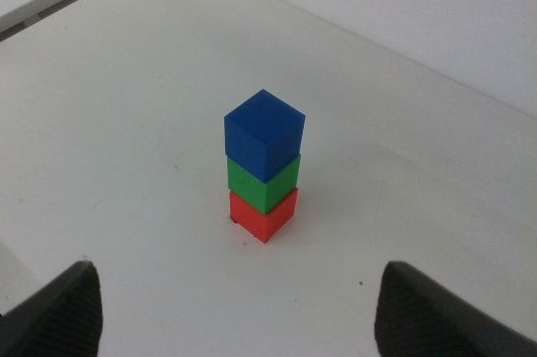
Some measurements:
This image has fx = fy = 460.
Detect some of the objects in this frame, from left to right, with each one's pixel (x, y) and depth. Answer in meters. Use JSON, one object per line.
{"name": "green cube", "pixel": [261, 196], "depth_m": 0.423}
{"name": "red cube", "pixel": [262, 227], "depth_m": 0.462}
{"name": "blue cube", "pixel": [263, 134], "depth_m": 0.374}

